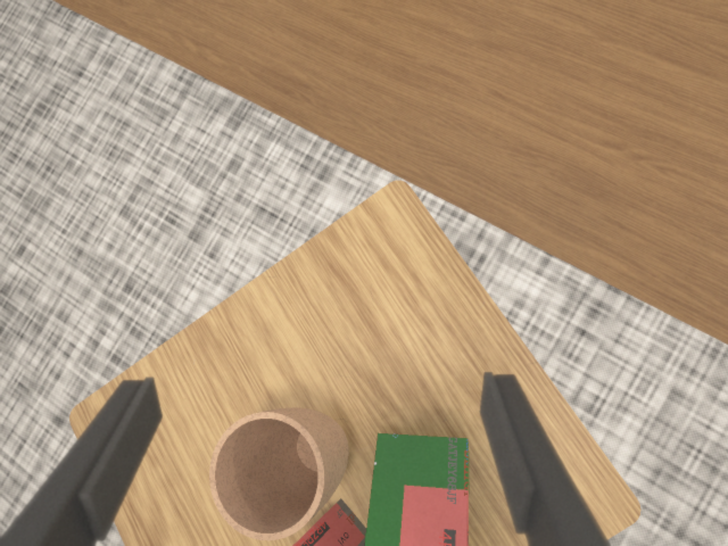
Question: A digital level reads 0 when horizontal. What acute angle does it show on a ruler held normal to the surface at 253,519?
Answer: 1 degree

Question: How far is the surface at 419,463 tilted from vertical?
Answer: 60 degrees

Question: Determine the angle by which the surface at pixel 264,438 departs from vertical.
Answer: 7 degrees

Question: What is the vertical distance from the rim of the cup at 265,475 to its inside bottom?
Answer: 11.8 centimetres

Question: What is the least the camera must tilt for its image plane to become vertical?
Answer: 75 degrees

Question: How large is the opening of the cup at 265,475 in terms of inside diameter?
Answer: 7.0 centimetres

